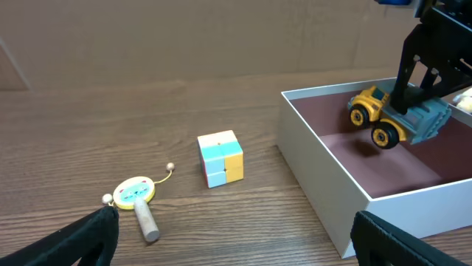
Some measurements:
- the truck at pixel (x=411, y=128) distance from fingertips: 280 mm.
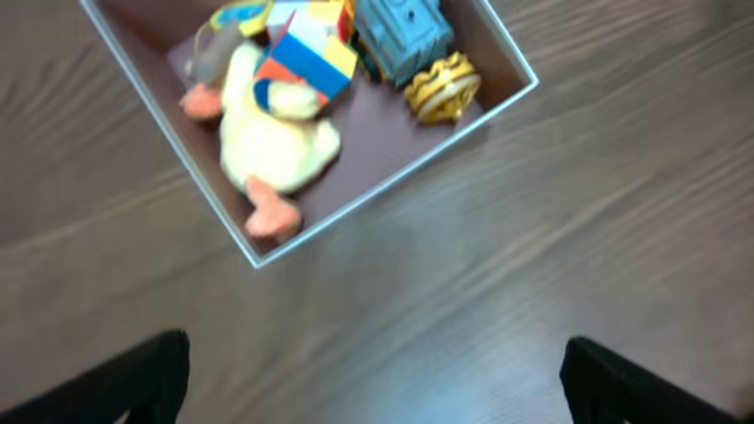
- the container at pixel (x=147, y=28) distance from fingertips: 290 mm.
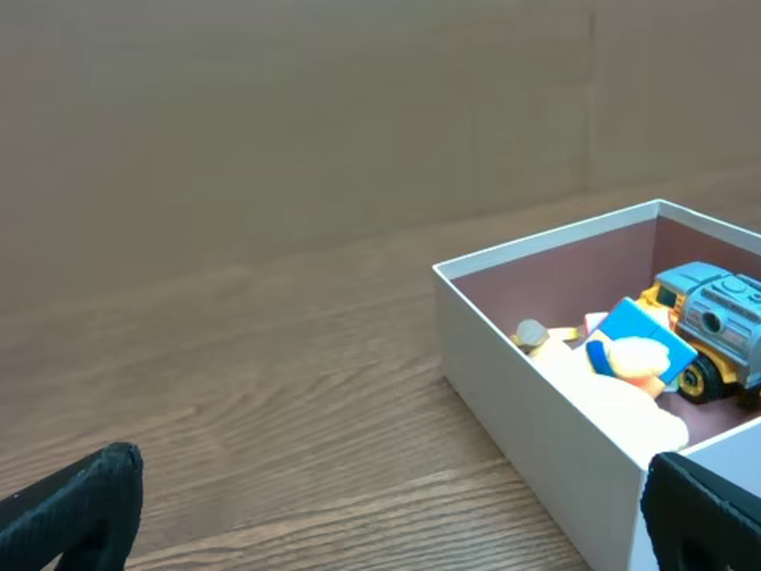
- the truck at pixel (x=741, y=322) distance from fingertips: 270 mm.
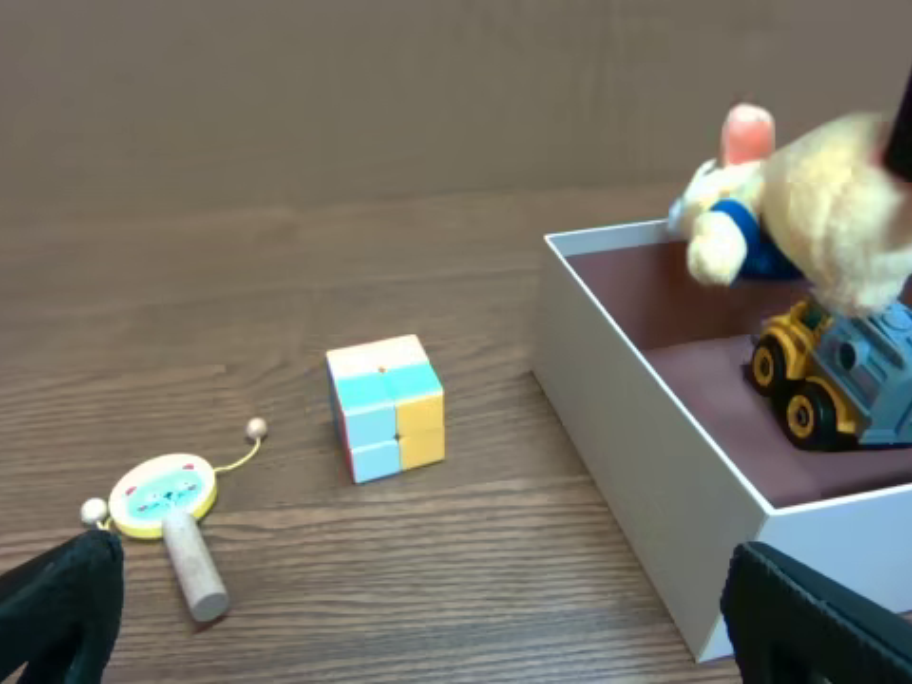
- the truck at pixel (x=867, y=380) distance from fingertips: 282 mm.
